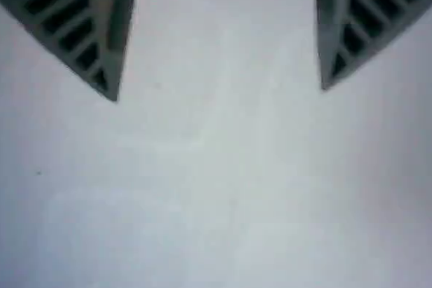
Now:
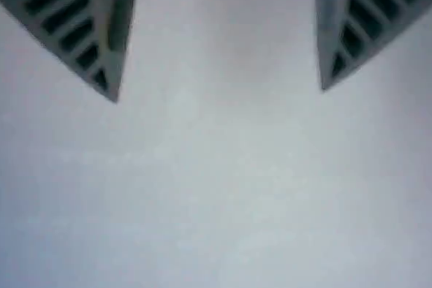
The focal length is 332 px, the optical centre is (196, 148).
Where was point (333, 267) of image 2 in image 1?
[278, 238]
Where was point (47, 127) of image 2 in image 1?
[77, 116]
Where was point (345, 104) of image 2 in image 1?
[311, 120]
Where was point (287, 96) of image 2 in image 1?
[268, 108]
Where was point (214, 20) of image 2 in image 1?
[218, 28]
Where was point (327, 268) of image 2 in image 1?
[274, 239]
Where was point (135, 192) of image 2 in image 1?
[146, 175]
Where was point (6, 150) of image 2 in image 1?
[45, 132]
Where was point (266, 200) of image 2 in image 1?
[240, 189]
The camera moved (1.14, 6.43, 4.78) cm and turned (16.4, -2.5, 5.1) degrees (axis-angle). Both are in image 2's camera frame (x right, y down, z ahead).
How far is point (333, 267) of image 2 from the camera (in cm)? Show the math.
Same point in image 1: (278, 238)
Lens distortion: small
Corrected for the turn = (278, 238) rotated by (-16.4, 2.5, -5.1) degrees = (319, 344)
Parallax in y = 344 − 267 = 77 px
Pixels from centre = 344 − 148 = 196 px
Depth = (focal length × move down − pixels from centre × move ahead) / parallax = (332 × 6.43 − 196 × 4.78) / 77 = (2134.76 − 936.88) / 77 = 1197.88 / 77 = 15.6 cm
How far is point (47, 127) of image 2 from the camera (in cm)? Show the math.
Same point in image 1: (77, 116)
Lens distortion: small
Corrected for the turn = (77, 116) rotated by (-16.4, 2.5, -5.1) degrees = (93, 222)
Parallax in y = 222 − 127 = 95 px
Pixels from centre = 222 − 148 = 74 px
Depth = (focal length × move down − pixels from centre × move ahead) / parallax = (332 × 6.43 − 74 × 4.78) / 95 = (2134.76 − 353.72) / 95 = 1781.04 / 95 = 18.7 cm
